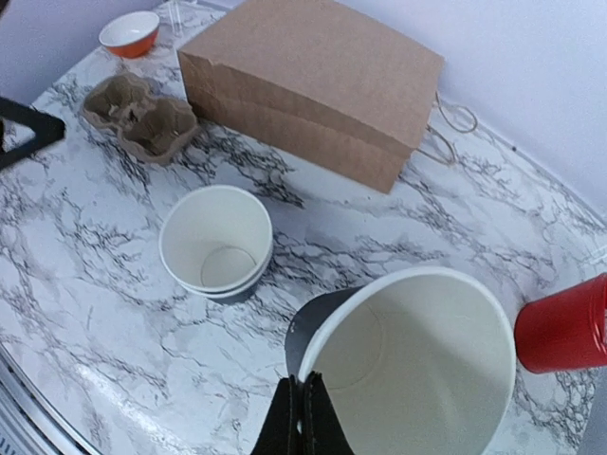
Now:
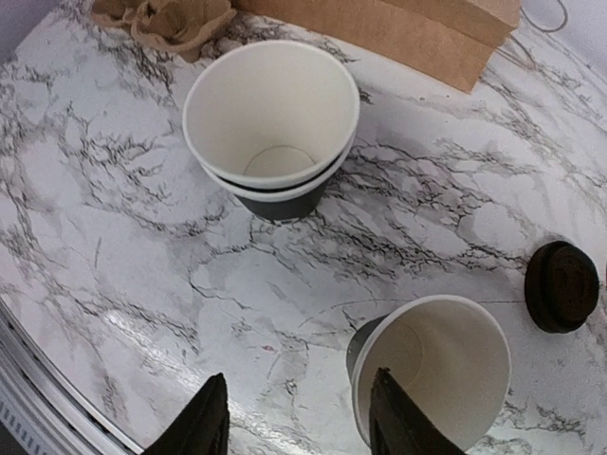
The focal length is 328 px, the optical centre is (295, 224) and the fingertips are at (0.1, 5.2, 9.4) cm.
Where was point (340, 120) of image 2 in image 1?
[261, 239]
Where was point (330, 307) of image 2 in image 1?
[265, 367]
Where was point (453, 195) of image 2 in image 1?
[365, 281]
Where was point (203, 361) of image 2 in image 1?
[171, 404]
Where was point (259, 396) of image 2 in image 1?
[212, 431]
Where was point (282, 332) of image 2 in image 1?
[229, 384]
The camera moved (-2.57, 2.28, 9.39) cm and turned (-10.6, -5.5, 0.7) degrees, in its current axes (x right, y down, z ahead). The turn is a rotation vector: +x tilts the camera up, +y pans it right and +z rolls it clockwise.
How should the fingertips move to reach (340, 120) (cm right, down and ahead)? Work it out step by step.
In image 1: (261, 239)
Lens distortion: too large to triangulate
Depth by eye ≈ 17.3 cm
Right of the camera ≈ 2.5 cm
Down from the camera ≈ -5.7 cm
From the fingertips = (right, down, depth) - fingertips = (2.5, -5.7, 17.3) - (0.1, 5.2, 9.4) = (2.4, -10.9, 7.9) cm
Between the fingers? no
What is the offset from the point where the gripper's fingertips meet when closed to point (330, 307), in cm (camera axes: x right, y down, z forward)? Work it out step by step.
In image 1: (265, 367)
Lens distortion: too large to triangulate
Depth by eye ≈ 25.0 cm
Right of the camera ≈ 2.7 cm
Down from the camera ≈ 6.5 cm
From the fingertips = (right, down, depth) - fingertips = (2.7, 6.5, 25.0) - (0.1, 5.2, 9.4) = (2.6, 1.3, 15.6) cm
Between the fingers? no
